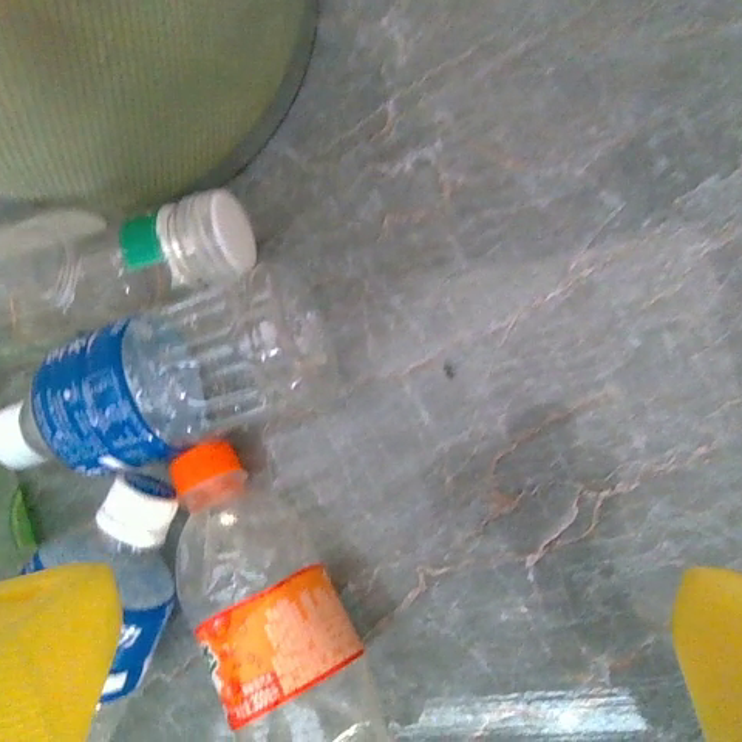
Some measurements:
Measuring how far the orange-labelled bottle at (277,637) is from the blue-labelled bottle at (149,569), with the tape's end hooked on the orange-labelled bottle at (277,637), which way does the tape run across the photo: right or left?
Left
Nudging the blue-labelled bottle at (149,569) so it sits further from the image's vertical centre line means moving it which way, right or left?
Left
